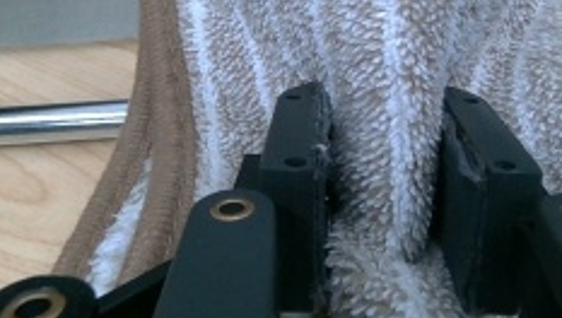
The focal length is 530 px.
**Question:** How far into the scene is the surface at (481, 222), counting from the camera, in cm?
**Answer:** about 7.3 centimetres

**Question:** what is distance between the striped towel at (404, 3) and the surface at (244, 13)
In cm, please.
**Answer:** about 3.1 centimetres

**Question:** What's the camera's distance to the striped towel at (404, 3), in cm?
**Answer:** about 8.1 centimetres

**Question:** The surface at (341, 314) — depth, in cm?
**Answer:** about 8.1 centimetres

**Question:** Can you tell how far the surface at (473, 126) is from the camera, in cm?
**Answer:** about 8.1 centimetres

**Question:** Is the surface at (305, 109) or is the surface at (49, 1) the farther one from the camera?
**Answer:** the surface at (49, 1)

